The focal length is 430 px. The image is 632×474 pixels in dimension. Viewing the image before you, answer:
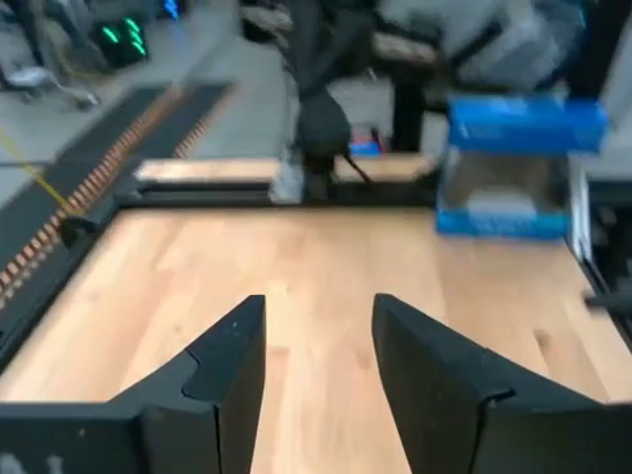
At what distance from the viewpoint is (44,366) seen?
1.619 ft

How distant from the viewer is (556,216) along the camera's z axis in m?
0.611

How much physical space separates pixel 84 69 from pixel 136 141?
6.543ft

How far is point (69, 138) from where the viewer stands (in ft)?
9.996

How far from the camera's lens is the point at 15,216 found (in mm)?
2259

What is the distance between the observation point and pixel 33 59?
4.059 metres

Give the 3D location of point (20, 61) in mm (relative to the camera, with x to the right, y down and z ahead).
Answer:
(-2996, -1785, 4069)

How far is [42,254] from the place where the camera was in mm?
1975

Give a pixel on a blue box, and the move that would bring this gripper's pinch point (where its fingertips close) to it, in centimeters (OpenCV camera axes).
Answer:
(527,125), offset (25.3, -15.4, 42.6)

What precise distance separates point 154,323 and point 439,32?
0.459m

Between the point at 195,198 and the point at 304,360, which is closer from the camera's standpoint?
the point at 304,360

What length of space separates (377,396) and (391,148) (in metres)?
0.667

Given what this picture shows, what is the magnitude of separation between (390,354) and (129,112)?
147.93 inches

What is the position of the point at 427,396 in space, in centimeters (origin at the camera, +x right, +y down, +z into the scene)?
(1.9, 2.8, 7.6)

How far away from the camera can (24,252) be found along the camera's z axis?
1.991m

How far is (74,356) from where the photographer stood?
50.5 centimetres

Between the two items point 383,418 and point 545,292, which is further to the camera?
point 545,292

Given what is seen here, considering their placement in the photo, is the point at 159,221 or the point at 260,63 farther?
the point at 260,63
